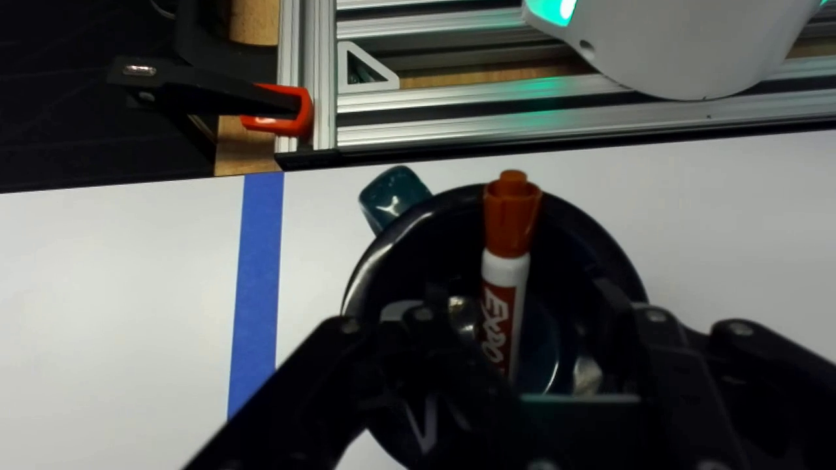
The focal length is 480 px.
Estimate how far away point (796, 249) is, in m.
0.25
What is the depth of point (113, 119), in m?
1.22
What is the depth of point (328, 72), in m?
0.29
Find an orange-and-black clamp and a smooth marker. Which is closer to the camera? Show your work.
Orange-and-black clamp: pixel (175, 89), depth ≈ 26.2 cm
Smooth marker: pixel (512, 194), depth ≈ 15.4 cm
Comparison: 15.4 < 26.2
Closer: smooth marker
